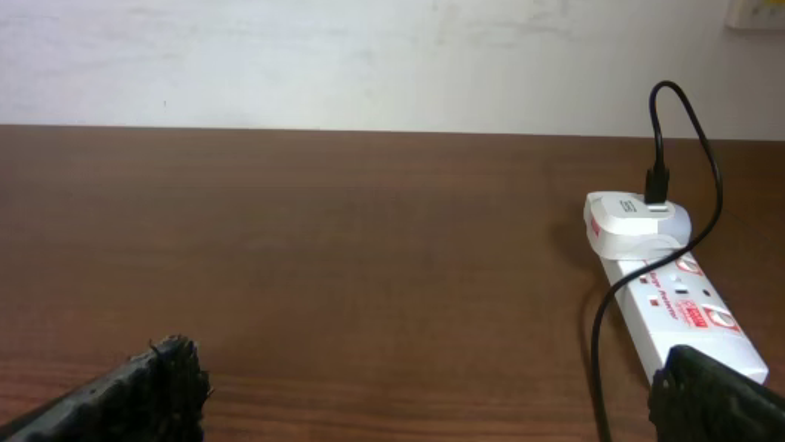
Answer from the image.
What's the lateral misalignment of the white adapter at pixel (677,313) relative to the jaws?
1. 0.156 metres left
2. 0.156 metres right
2
How far ahead of your fingertips is the white adapter at pixel (677,313), counting only the way the gripper faces?
1. 0.030 metres
2. 0.054 metres
3. 0.176 metres
4. 0.097 metres
3
